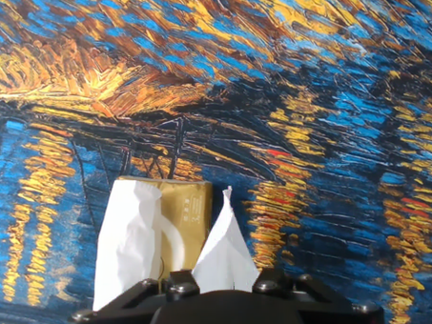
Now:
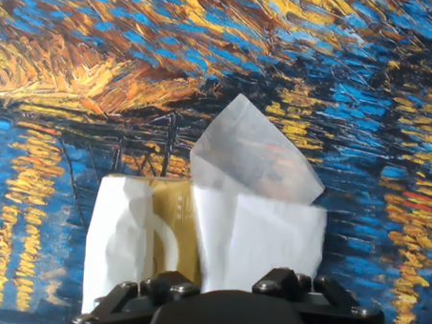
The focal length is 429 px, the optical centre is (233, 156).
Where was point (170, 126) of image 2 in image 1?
[177, 130]
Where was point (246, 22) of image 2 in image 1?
[253, 30]
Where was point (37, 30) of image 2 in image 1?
[51, 34]
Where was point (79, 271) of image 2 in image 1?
[89, 268]
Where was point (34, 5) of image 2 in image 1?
[48, 9]
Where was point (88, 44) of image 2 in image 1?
[99, 49]
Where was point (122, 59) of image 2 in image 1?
[132, 64]
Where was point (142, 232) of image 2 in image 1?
[151, 233]
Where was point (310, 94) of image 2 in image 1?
[313, 102]
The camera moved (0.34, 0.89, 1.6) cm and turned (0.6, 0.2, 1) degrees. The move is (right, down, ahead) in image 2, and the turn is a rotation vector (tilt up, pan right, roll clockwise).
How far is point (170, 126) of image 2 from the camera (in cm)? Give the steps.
In image 1: (177, 130)
Lens distortion: small
Corrected for the turn = (177, 130) rotated by (-0.6, -0.2, -1) degrees = (175, 135)
Shift in y = 135 - 126 = 9 px, too small to triangulate
Estimated depth ≈ 43.7 cm
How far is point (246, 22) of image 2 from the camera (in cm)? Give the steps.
In image 1: (253, 30)
Lens distortion: small
Corrected for the turn = (253, 30) rotated by (-0.6, -0.2, -1) degrees = (249, 35)
Shift in y = 35 - 22 = 13 px
Pixels from centre = 35 - 156 = -121 px
Depth = (focal length · move down - pixels from centre · move ahead) / shift = (429 · 0.89 - (-121) · 1.6) / 13 = (381.81 - (-193.6)) / 13 = 575.41 / 13 = 44.3 cm
